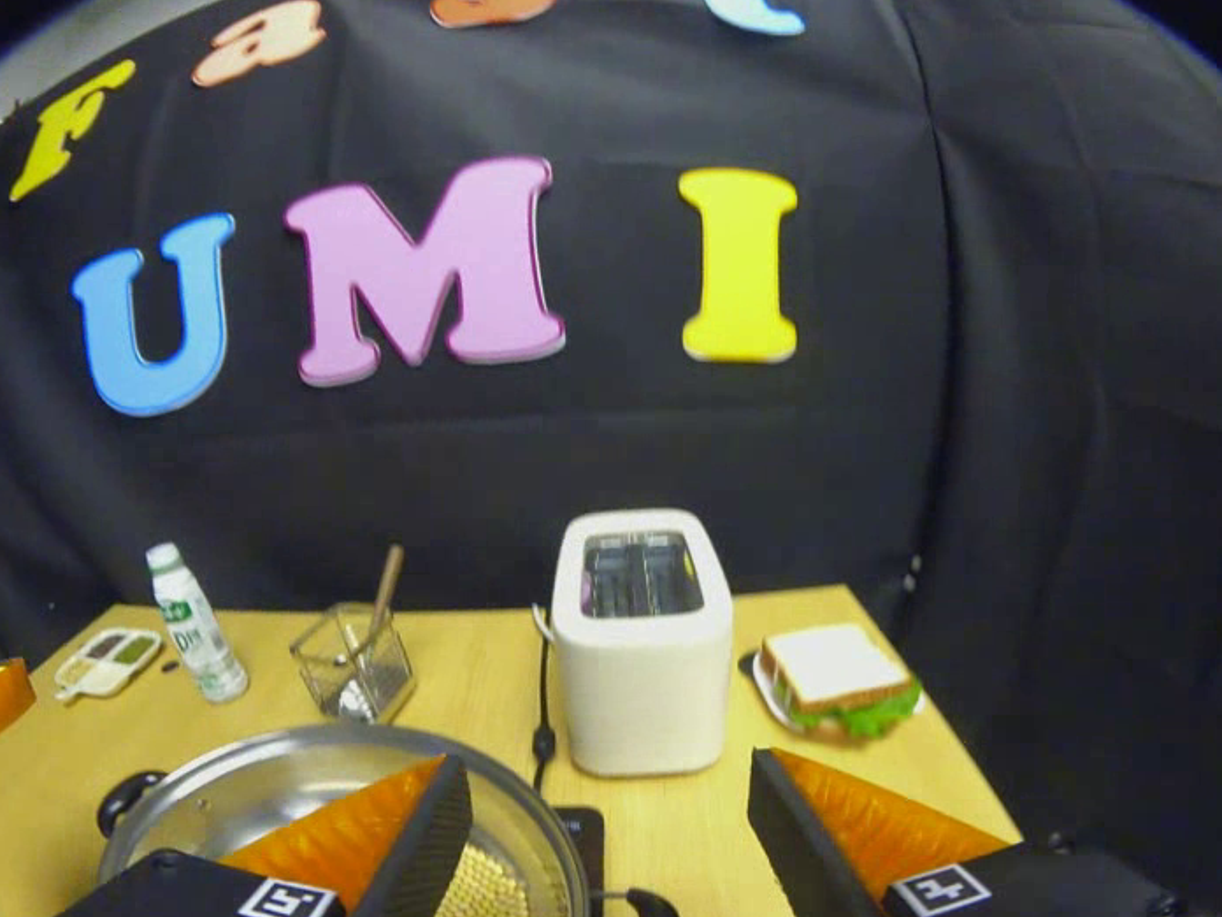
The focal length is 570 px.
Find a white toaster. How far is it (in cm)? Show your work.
Pixel: (641, 645)
Opposite edges: (552, 642), (733, 642)
Size in pixels = 733 − 552 = 181 px
Actual size ≈ 12.3 cm
Distance from the camera = focal length × actual size / size in pixels = 570 × 12.3 / 181 = 38.7 cm
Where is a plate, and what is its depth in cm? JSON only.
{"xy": [780, 705], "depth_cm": 46.9}
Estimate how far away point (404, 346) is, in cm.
69.5
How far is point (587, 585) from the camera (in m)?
0.439
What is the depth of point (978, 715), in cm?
79.0
